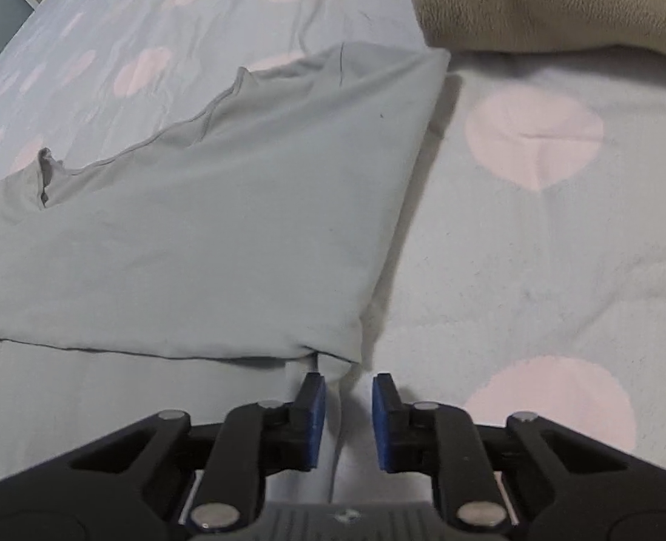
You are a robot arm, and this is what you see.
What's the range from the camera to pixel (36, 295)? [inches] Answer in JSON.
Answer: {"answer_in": 11.4}
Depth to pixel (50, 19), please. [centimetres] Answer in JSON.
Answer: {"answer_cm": 78.4}
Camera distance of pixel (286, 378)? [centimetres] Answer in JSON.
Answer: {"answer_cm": 19.1}
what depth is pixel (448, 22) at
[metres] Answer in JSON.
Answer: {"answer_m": 0.208}
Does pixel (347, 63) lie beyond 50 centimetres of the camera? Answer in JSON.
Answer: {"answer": false}
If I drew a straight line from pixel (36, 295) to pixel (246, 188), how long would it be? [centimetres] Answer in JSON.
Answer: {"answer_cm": 18.9}
